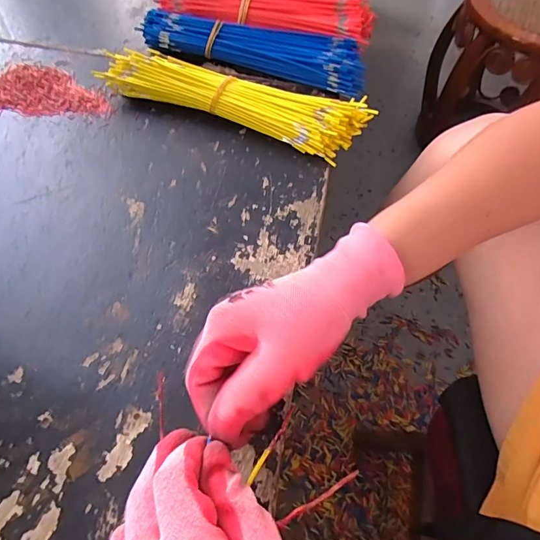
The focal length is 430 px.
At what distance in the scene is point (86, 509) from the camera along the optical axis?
27.4 centimetres

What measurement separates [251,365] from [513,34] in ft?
3.045

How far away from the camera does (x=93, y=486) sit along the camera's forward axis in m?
0.280

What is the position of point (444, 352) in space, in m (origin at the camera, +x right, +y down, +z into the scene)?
(0.366, 0.172, 0.909)

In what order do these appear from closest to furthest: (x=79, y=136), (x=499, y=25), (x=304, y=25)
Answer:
(x=79, y=136) < (x=304, y=25) < (x=499, y=25)

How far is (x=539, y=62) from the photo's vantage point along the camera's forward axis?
32.34 inches

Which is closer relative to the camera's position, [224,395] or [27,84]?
[224,395]

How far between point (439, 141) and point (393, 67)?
1080mm

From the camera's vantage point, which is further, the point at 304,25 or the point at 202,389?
the point at 304,25

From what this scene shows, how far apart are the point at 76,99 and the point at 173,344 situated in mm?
293

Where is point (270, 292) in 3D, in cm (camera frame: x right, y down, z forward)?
(0.0, 1.3, 25.0)

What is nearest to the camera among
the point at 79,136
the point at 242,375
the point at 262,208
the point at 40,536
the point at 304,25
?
the point at 242,375

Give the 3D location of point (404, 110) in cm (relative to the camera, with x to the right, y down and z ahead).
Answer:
(37.7, -44.7, 118.9)

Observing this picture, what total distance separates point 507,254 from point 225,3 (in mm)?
410

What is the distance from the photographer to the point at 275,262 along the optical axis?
0.357 meters

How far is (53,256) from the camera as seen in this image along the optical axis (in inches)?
14.39

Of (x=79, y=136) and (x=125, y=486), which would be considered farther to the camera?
(x=79, y=136)

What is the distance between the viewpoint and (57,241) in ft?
1.223

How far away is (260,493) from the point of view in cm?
27.3

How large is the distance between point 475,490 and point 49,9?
2.402 feet

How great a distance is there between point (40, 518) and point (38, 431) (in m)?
0.052

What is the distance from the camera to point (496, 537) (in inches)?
13.46

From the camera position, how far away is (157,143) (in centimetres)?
42.6
